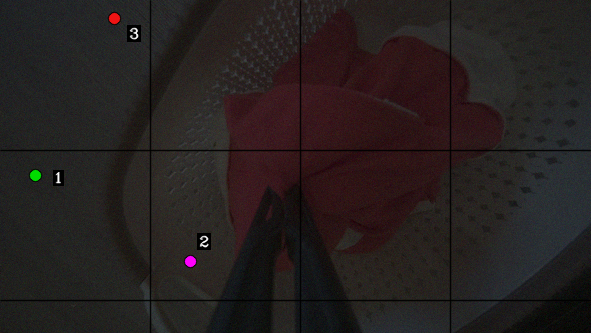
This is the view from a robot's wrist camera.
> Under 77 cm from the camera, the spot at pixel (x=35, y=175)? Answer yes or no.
yes
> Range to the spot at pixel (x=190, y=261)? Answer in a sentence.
The spot at pixel (x=190, y=261) appears at a camera distance of 19.3 cm.
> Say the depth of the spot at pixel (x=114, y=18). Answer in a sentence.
The estimated depth of the spot at pixel (x=114, y=18) from the camera is 25.7 cm.
